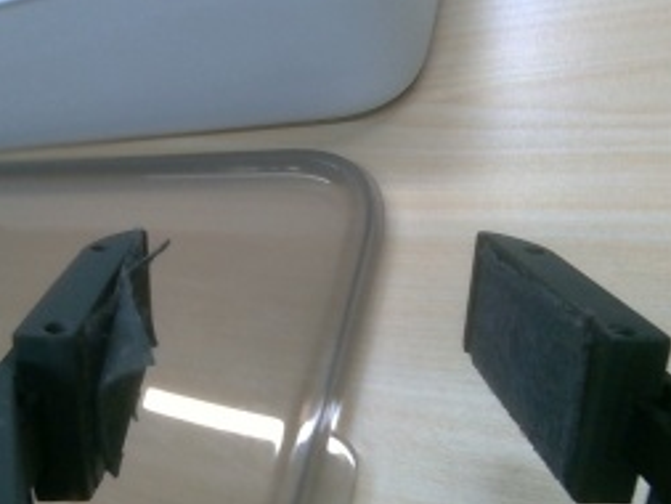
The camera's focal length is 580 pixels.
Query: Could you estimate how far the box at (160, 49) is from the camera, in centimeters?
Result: Roughly 21.0 cm.
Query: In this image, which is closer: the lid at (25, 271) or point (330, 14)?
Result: The nearer one is point (330, 14).
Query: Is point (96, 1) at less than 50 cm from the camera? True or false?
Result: True.
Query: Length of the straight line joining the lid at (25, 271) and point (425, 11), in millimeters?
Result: I get 189 mm.
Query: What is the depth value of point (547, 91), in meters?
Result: It's about 0.200 m away.
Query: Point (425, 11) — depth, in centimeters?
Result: That's 21.1 cm.
